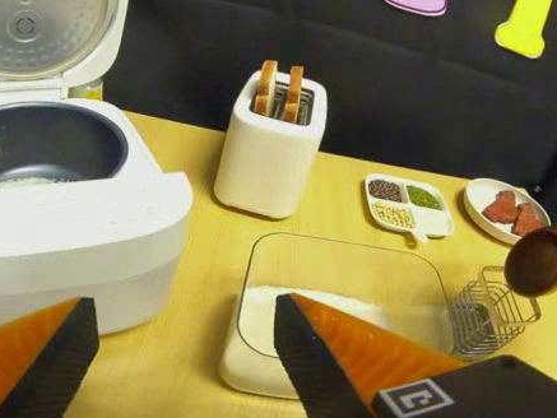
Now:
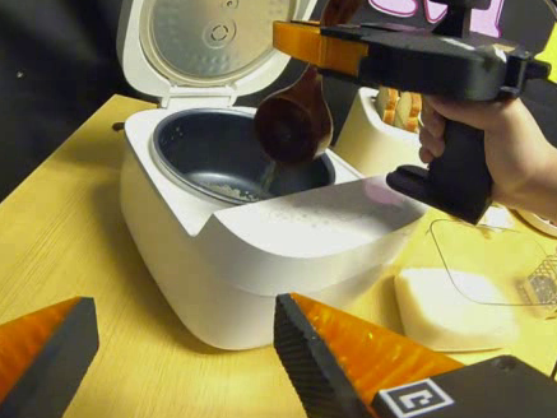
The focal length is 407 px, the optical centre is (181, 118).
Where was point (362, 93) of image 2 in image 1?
[249, 81]
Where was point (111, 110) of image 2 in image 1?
hidden
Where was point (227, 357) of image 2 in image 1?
hidden
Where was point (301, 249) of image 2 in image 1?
out of view
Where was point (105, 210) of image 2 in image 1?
out of view
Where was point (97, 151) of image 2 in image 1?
out of view
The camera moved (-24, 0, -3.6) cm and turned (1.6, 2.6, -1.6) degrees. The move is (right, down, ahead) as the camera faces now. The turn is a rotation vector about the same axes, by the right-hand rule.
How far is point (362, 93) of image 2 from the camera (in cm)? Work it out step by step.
Match in image 1: (249, 81)
Lens distortion: too large to triangulate
Depth by eye ≈ 67.5 cm
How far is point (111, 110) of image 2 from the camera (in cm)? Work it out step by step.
Match in image 1: hidden, so can't triangulate
Depth by eye ≈ 79.6 cm
